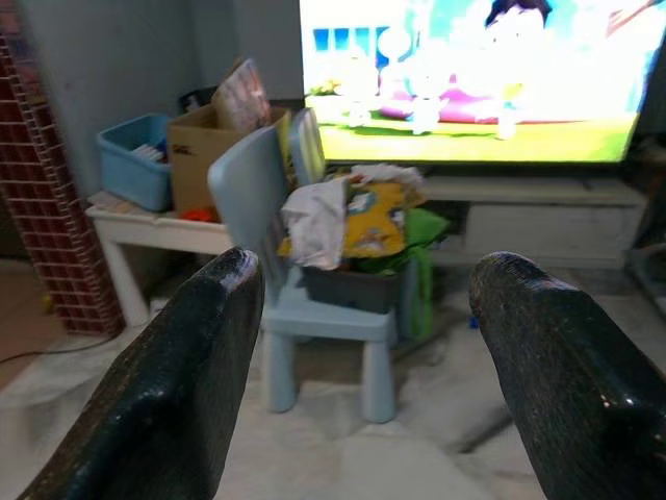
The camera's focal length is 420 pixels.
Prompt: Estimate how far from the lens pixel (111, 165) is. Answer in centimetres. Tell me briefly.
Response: In this image, the depth of pixel (111, 165) is roughly 120.7cm.

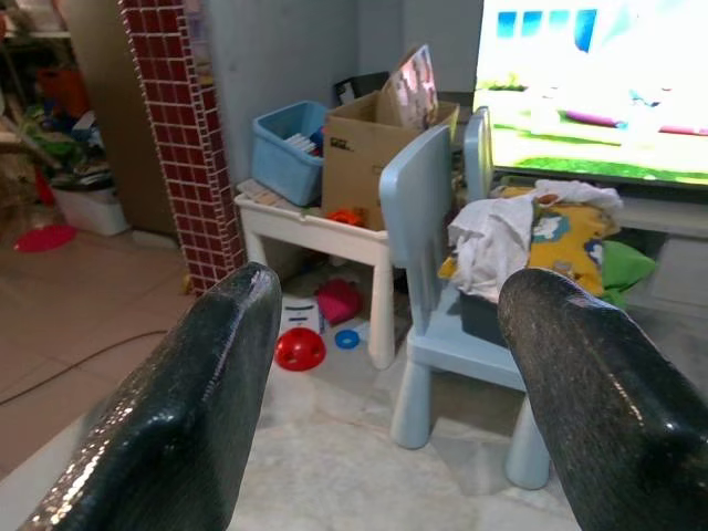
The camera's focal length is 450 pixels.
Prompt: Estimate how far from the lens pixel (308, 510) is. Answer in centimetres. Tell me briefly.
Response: In this image, the depth of pixel (308, 510) is roughly 89.1cm.

